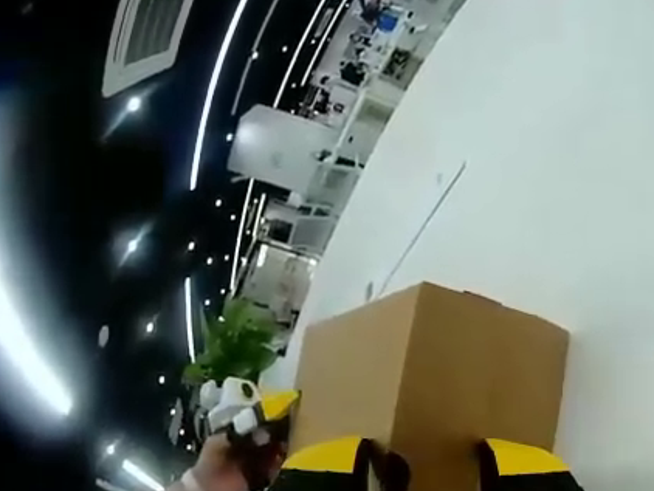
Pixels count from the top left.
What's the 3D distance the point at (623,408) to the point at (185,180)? about 505.7cm
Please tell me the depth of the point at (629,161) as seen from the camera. about 11.6cm
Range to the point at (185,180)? about 447.6cm
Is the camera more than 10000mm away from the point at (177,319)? no
